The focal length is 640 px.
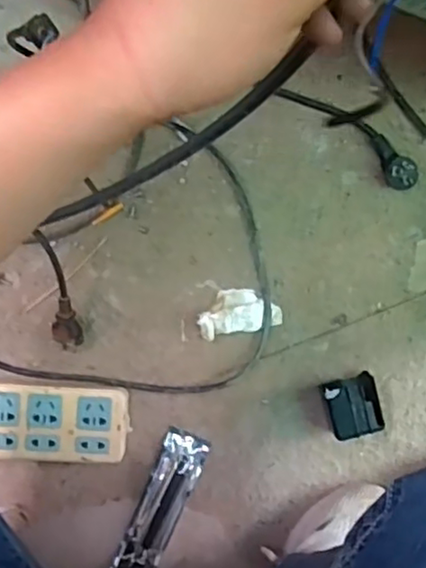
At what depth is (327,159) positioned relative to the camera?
0.697 meters

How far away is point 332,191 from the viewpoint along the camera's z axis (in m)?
0.704

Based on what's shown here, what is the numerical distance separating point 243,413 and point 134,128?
49.0 cm

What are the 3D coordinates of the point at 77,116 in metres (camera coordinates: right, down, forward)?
(-0.048, -0.059, 0.231)

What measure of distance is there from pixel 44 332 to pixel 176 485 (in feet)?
0.698

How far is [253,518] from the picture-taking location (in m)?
0.684

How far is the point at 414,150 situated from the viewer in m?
0.696

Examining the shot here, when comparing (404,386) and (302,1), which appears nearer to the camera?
(302,1)

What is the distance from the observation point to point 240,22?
0.233 m

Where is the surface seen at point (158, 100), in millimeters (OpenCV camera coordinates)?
(-20, -67, 238)

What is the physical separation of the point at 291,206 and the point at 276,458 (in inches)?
10.97

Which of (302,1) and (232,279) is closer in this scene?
(302,1)

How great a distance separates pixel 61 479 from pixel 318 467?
10.96 inches

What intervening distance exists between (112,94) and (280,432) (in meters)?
0.530

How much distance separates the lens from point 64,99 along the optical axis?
0.749ft

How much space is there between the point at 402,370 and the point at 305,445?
0.446ft

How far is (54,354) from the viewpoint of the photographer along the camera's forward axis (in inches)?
26.70

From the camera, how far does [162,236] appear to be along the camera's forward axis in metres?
0.694

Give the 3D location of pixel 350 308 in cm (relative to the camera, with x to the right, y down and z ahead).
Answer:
(15.2, 2.8, 69.7)

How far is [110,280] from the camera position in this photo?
687 mm
